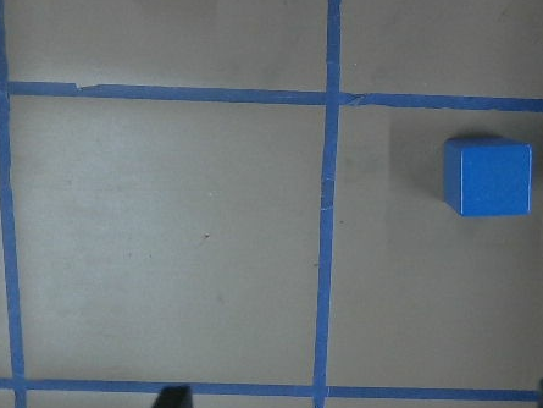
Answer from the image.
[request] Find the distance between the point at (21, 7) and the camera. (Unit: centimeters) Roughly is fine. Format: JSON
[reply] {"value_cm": 42}
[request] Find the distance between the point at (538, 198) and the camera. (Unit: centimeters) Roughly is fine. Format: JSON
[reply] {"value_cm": 43}
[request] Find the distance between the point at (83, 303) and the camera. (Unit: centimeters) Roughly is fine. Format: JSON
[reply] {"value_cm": 47}
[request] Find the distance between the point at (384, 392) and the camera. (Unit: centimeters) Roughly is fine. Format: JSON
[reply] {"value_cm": 47}
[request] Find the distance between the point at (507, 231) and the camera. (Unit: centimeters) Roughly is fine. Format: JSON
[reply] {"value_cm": 43}
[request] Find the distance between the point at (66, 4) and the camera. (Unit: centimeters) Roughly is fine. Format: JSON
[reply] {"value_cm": 42}
